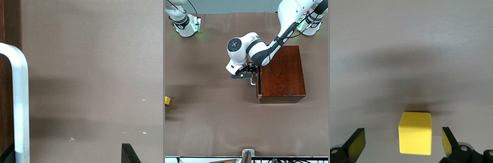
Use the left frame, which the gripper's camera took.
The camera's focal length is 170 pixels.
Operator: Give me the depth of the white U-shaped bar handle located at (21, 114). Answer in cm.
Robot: About 12 centimeters.
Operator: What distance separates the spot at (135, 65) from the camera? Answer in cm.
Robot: About 26 centimeters.
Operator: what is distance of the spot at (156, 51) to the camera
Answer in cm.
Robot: About 25 centimeters.
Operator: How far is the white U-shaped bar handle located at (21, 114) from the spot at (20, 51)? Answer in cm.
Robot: About 5 centimeters.
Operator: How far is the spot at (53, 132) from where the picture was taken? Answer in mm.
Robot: About 289 millimeters.
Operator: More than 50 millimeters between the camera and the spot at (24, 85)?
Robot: Yes.
